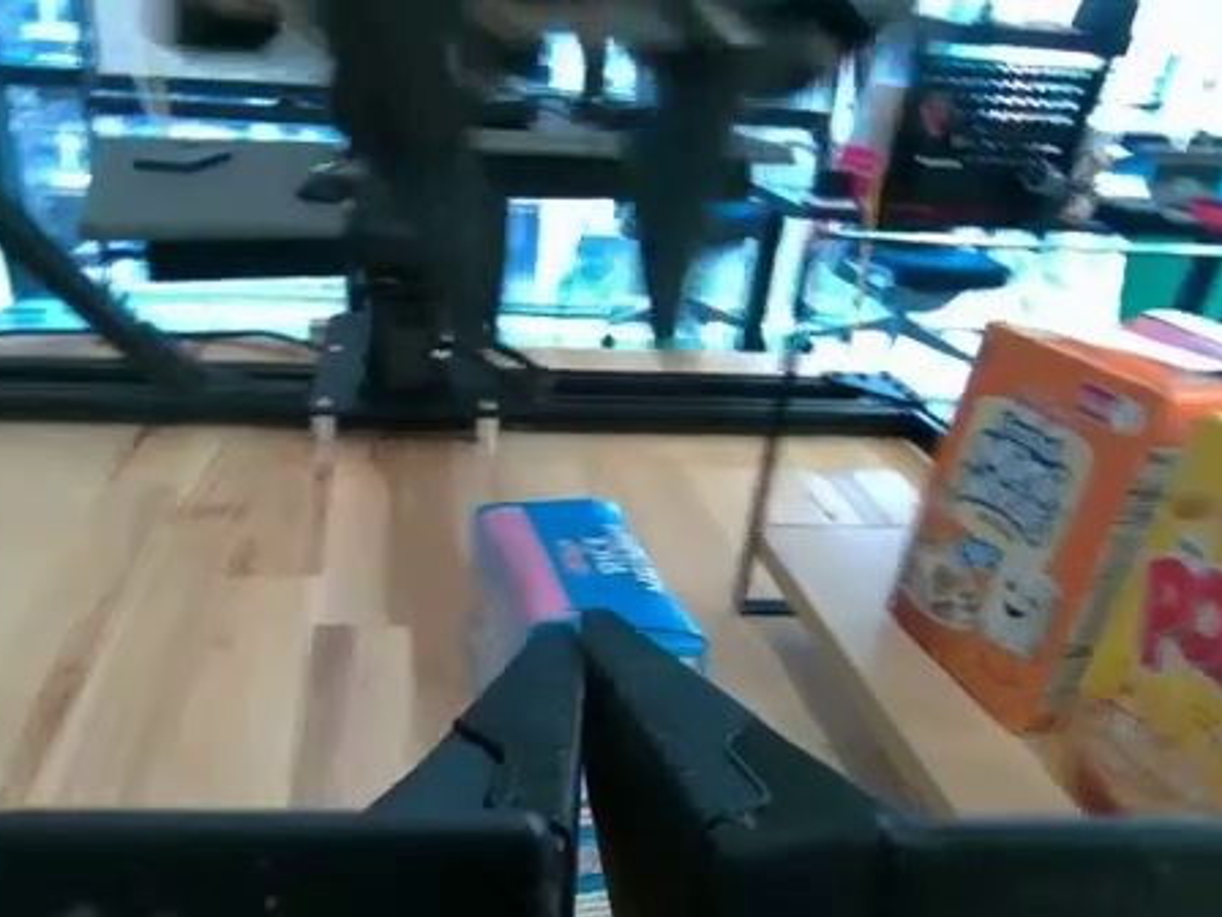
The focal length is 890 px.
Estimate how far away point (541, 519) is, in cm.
24.6
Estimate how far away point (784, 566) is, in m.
0.387
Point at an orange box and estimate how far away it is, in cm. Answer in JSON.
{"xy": [1086, 405], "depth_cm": 25.9}
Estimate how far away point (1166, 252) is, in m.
2.776
